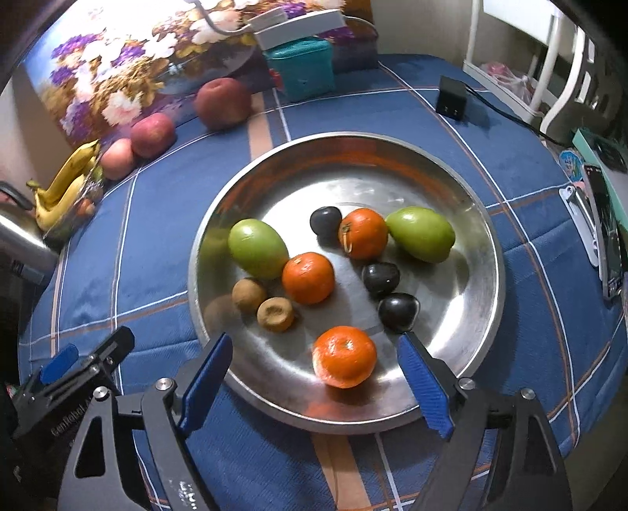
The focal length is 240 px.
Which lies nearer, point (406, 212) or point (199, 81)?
point (406, 212)

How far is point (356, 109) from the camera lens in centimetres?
25.4

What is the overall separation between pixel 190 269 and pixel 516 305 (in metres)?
0.270

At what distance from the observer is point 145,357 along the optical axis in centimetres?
18.2

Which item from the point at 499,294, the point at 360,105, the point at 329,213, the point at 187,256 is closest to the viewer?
the point at 499,294

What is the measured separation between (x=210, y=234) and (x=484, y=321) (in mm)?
215

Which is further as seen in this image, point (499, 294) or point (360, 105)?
point (360, 105)

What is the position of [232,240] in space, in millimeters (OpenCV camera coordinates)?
(-60, -22, 171)

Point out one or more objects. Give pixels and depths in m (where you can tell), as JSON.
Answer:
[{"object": "black adapter", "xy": [451, 98], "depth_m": 0.207}, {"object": "phone", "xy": [606, 235]}, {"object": "steel bowl", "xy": [463, 346], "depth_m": 0.133}]

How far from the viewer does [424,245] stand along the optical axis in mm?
151

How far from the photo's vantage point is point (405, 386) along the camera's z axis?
0.138 m

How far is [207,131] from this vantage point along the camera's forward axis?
11.21 inches

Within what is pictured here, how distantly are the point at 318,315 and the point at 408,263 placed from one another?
8.0cm

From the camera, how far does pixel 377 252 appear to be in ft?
0.537

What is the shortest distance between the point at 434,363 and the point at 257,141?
280mm

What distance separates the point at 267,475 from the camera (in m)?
0.133

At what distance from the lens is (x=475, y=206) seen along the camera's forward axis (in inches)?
6.02

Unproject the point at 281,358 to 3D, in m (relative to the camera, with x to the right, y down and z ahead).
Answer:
(-0.023, 0.064, 0.167)
